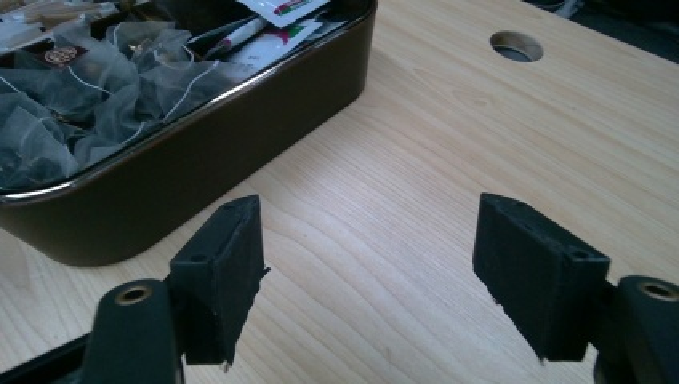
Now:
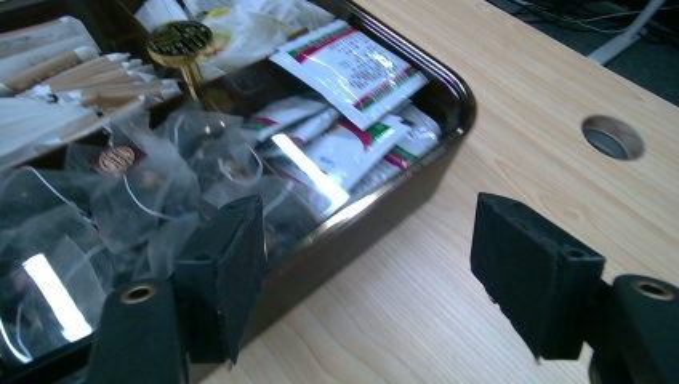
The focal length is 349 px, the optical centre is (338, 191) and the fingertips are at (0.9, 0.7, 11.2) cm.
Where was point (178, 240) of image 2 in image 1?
[119, 106]
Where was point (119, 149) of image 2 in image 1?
[62, 48]
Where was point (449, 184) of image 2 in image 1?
[372, 88]
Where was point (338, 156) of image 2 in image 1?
[262, 52]
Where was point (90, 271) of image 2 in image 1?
[44, 130]
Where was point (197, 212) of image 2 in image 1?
[136, 84]
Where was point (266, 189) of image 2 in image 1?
[196, 68]
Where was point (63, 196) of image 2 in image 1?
[13, 85]
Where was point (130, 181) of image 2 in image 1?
[74, 68]
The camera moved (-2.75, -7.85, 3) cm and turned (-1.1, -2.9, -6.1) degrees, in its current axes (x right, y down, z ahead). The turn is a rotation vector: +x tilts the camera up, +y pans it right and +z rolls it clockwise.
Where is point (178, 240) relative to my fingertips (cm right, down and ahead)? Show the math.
Same point in image 1: (119, 106)
Lens distortion: small
Without the rotation = (119, 106) rotated by (1.1, 2.9, 6.1) degrees = (152, 80)
Parallax in y = 80 - 240 = -160 px
Pixels from centre = 80 - 191 = -111 px
Depth = (focal length * move down - pixels from centre * move ahead) / parallax = (349 * (-7.85) - (-111) * 3) / (-160) = (-2739.65 - (-333)) / (-160) = -2406.65 / (-160) = 15.0 cm
Right of the camera = (x - centre x) * depth / focal length = (178 - 338) * 15.0 / 349 = -6.9 cm
Down from the camera = (y - centre y) * depth / focal length = (240 - 191) * 15.0 / 349 = 2.1 cm
Offset = (right, down, depth) - fingertips = (-6.9, 2.1, 15.0) - (0.9, 0.7, 11.2) = (-7.8, 1.4, 3.8) cm
Between the fingers? no
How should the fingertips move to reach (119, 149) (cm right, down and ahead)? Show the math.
Same point in image 1: (62, 48)
Lens distortion: small
Without the rotation = (62, 48) rotated by (1.1, 2.9, 6.1) degrees = (104, 19)
Parallax in y = 19 - 149 = -130 px
Pixels from centre = 19 - 191 = -172 px
Depth = (focal length * move down - pixels from centre * move ahead) / parallax = (349 * (-7.85) - (-172) * 3) / (-130) = (-2739.65 - (-516)) / (-130) = -2223.65 / (-130) = 17.1 cm
Right of the camera: about -10.9 cm
Down from the camera: about -2.1 cm
Offset = (right, down, depth) - fingertips = (-10.9, -2.1, 17.1) - (0.9, 0.7, 11.2) = (-11.8, -2.8, 5.9) cm
Between the fingers? no
